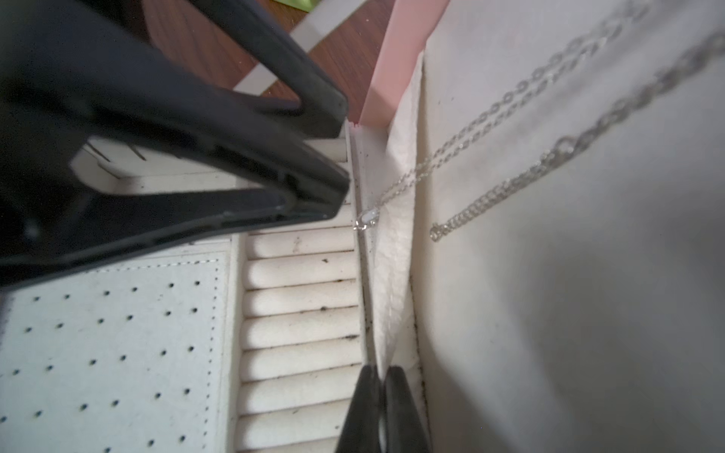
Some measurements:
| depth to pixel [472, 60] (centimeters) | 8.2 |
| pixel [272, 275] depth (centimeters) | 16.5 |
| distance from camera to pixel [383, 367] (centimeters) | 9.4 |
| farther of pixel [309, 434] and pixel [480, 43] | pixel [309, 434] |
